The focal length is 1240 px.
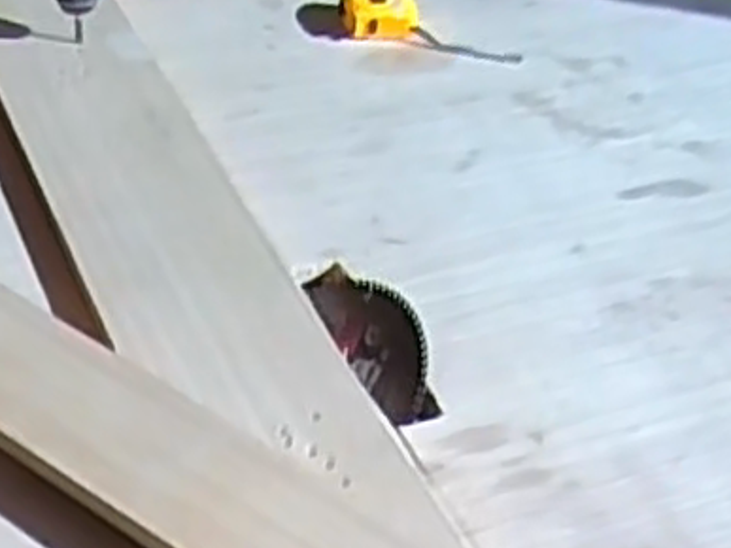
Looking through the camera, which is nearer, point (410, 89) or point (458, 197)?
point (458, 197)

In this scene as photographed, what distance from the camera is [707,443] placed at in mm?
884

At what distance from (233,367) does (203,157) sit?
0.245 meters

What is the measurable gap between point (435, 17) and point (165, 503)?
73.3cm

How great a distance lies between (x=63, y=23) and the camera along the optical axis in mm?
1155

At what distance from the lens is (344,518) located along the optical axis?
74.6cm

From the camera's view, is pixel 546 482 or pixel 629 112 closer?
pixel 546 482

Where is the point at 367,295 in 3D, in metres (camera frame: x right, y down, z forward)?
(0.001, 0.017, 0.946)

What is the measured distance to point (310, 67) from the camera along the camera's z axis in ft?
4.000

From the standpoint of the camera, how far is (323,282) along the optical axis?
97.4 cm

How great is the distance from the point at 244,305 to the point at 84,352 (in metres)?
0.133

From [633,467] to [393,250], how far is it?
27.5 cm

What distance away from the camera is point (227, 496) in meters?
0.741

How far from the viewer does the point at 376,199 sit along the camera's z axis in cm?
106.6

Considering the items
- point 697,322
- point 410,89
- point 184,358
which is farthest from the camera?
point 410,89

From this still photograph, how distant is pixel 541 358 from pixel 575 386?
0.037 metres

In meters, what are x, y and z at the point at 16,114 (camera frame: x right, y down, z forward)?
(-0.295, -0.135, 1.047)

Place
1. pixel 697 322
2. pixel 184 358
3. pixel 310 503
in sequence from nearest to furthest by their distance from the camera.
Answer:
pixel 310 503 → pixel 184 358 → pixel 697 322

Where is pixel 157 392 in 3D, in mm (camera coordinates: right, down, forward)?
(-137, 78, 808)

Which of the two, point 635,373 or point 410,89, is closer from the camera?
point 635,373

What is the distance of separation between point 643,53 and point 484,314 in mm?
461

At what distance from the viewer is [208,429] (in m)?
0.789

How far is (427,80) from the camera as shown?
3.996 ft
